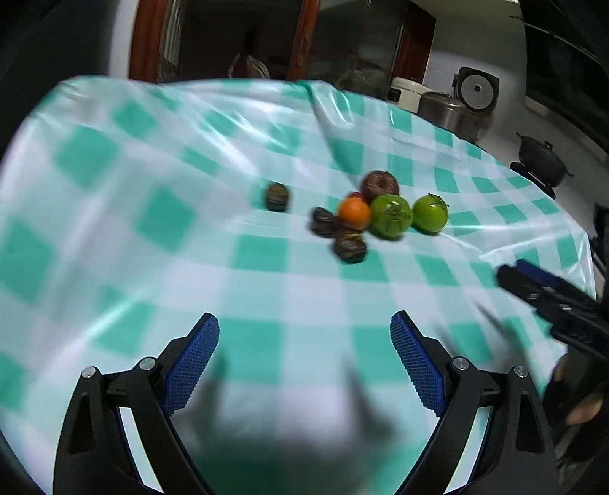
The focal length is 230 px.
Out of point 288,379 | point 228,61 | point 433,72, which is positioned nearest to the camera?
point 288,379

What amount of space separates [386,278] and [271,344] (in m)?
0.137

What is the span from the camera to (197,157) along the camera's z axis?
25.5 cm

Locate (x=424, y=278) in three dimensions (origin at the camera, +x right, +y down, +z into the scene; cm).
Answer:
(13.7, 3.0, 24.3)

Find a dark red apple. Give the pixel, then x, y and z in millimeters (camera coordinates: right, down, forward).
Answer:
(380, 185), at (108, -97, 317)

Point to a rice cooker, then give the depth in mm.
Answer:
(409, 95), 875 mm

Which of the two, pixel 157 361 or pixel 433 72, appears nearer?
pixel 157 361

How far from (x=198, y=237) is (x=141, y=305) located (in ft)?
0.299

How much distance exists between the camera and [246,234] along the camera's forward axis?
249 millimetres

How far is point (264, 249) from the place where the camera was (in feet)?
0.776

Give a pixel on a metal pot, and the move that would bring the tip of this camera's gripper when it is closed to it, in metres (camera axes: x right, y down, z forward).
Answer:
(453,110), offset (0.571, -0.580, 0.515)

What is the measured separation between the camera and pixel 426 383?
0.221 feet

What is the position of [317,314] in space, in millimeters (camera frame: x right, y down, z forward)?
(10, 50, 188)

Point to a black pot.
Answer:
(541, 156)

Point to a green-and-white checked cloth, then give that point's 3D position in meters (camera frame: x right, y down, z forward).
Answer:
(152,267), at (-0.136, 0.013, 0.177)

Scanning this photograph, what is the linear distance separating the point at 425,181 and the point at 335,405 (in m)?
0.395

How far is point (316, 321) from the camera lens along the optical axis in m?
0.182

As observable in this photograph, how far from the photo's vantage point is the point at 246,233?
0.250 meters

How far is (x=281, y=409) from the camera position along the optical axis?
4.91 inches

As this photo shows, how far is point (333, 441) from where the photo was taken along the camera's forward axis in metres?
0.111

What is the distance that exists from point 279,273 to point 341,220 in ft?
0.349

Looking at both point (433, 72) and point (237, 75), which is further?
point (237, 75)
